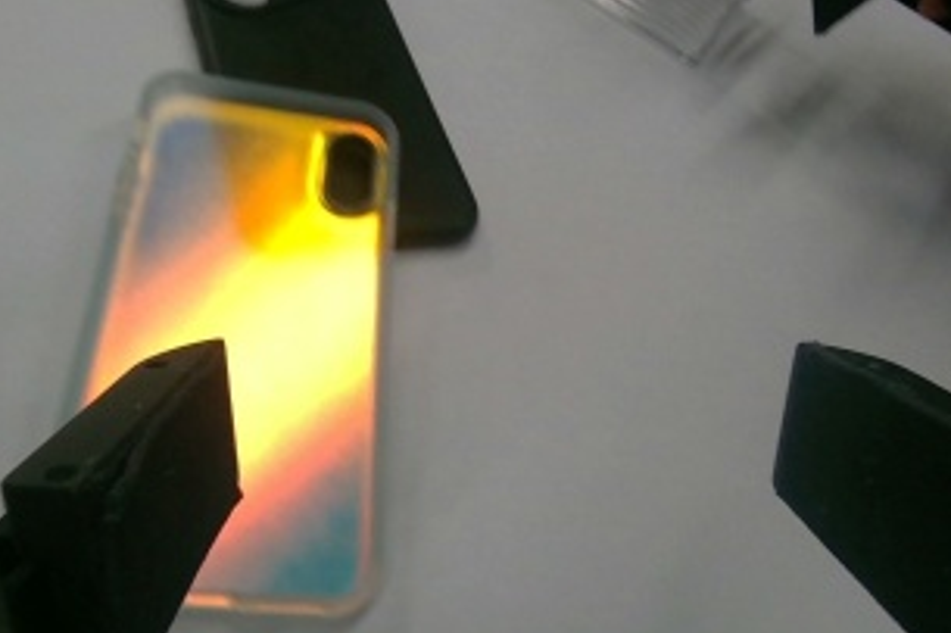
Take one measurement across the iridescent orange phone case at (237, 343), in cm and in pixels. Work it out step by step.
Actual size: about 7.2 cm
Opposite edges: (97, 337), (375, 350)
Size in the image = sqrt((375 - 97)^2 + (350 - 337)^2) = 278 px
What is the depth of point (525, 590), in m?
0.17
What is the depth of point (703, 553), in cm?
19.1
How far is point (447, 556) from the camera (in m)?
0.17
